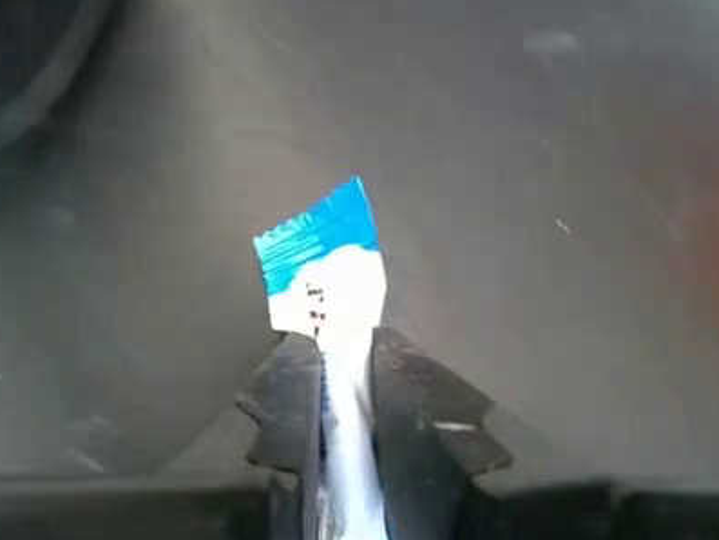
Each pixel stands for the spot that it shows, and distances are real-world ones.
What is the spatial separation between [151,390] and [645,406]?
0.107 metres

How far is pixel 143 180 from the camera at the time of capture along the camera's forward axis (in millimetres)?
137

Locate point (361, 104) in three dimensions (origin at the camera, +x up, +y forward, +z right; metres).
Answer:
(0.041, 0.147, 0.000)

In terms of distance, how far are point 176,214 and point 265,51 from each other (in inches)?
1.91

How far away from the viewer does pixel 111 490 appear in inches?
1.32

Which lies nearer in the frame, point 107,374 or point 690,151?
point 107,374

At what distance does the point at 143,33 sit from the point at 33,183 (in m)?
0.049

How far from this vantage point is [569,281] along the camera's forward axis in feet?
0.460

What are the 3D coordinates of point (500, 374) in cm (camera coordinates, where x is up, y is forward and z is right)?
(-2.3, 13.4, 3.0)

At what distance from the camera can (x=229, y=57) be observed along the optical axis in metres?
0.147

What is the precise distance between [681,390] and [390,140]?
0.085m

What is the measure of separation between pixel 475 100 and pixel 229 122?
0.061 meters

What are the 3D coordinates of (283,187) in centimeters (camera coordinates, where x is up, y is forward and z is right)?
(2.0, 14.0, -1.9)

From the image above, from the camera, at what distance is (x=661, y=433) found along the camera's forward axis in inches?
5.26

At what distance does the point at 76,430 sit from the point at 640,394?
123 mm

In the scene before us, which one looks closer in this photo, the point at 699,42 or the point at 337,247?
the point at 337,247

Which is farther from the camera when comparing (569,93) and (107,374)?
(569,93)

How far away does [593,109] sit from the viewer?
0.496 feet

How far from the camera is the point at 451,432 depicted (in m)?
0.071

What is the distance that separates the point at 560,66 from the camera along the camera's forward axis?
15.3 centimetres

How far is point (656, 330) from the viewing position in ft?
0.456
